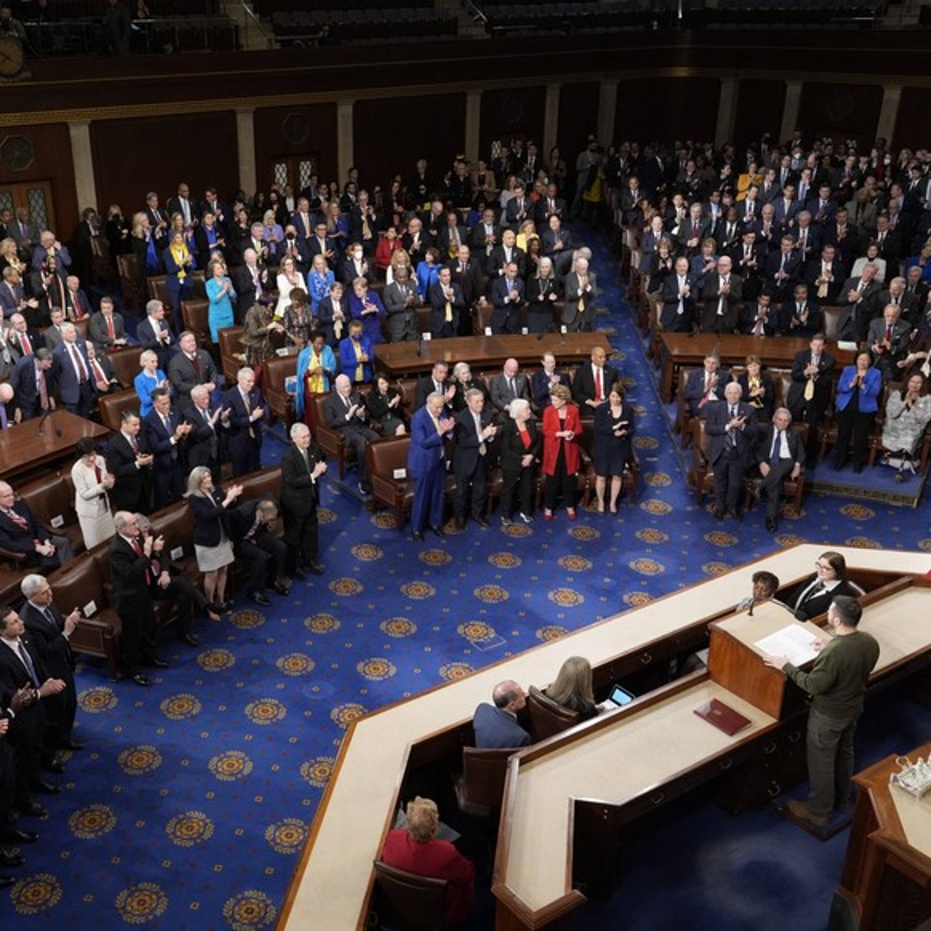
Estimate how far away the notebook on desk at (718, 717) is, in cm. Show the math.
Edge pixels: (700, 703), (743, 731)
True span ≈ 31.0 cm
Span in pixels = √((743 - 700)² + (731 - 703)²) = 51 px
Focal length ≈ 1070 px
Depth = focal length · true span / span in pixels = 1070 · 31.0 / 51 = 650.4 cm
